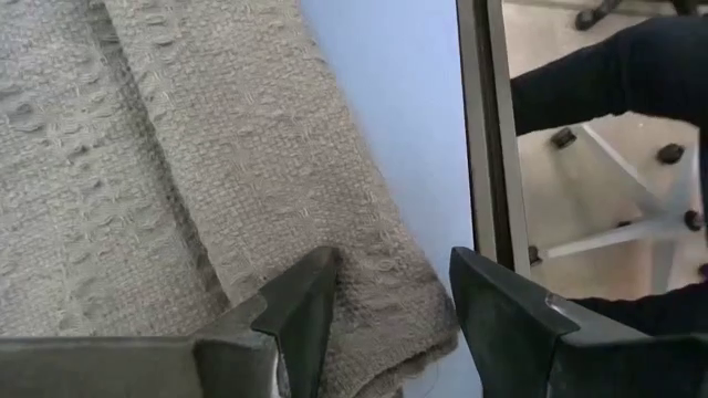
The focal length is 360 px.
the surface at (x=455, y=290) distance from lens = 3.9 inches
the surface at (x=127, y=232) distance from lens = 4.2 inches
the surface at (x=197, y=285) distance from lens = 4.3 inches
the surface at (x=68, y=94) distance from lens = 4.2 inches
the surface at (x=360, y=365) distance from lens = 4.0 inches
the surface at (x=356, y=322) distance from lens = 4.1 inches
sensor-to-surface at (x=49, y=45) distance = 4.2 inches
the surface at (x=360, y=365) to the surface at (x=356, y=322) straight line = 0.5 inches
